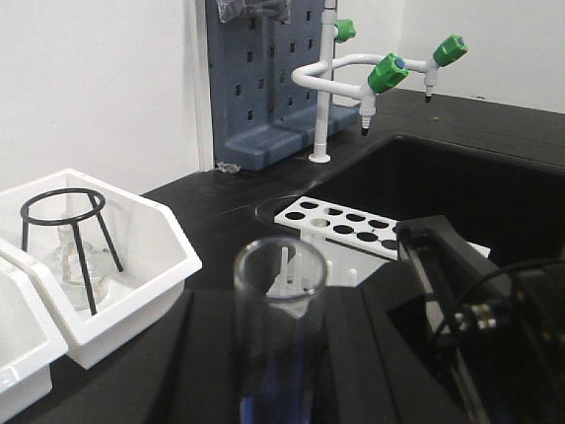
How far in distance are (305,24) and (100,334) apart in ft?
2.599

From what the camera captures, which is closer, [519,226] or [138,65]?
[138,65]

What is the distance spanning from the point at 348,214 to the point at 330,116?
0.555 meters

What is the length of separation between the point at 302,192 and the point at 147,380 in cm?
77.1

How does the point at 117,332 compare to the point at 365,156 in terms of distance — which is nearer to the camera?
the point at 117,332

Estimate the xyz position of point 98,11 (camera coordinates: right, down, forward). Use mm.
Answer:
(-254, -277, 668)

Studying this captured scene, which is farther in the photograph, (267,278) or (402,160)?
(402,160)

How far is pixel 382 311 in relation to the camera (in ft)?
0.356

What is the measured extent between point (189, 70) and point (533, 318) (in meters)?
0.761

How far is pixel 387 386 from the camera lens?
3.48 inches

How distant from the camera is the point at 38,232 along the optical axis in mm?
535

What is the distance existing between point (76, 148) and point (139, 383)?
69.0cm

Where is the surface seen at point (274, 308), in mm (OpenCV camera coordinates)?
(-1, 18, 93)

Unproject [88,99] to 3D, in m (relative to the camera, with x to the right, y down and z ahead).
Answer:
(-0.277, -0.162, 0.694)

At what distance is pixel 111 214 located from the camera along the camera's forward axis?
59.0cm

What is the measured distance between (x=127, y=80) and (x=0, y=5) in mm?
201

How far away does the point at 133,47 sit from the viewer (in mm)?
730

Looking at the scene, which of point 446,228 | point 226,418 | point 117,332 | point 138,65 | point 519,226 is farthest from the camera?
point 519,226

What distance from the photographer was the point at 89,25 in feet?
2.175

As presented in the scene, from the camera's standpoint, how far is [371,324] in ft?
0.342

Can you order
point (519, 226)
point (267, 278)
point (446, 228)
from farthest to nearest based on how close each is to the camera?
point (519, 226) > point (446, 228) > point (267, 278)

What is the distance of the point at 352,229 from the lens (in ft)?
1.773

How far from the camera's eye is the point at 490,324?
0.616ft
